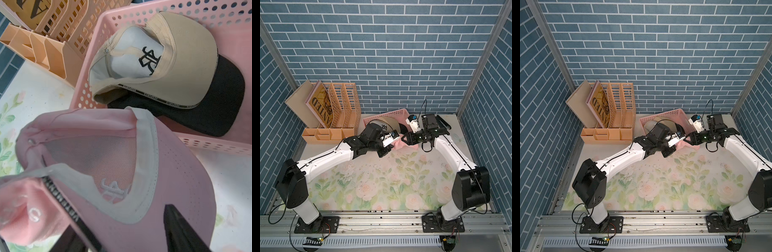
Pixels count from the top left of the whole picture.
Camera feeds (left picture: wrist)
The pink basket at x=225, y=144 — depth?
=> 185mm
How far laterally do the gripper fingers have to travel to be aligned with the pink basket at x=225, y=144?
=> right by 133mm
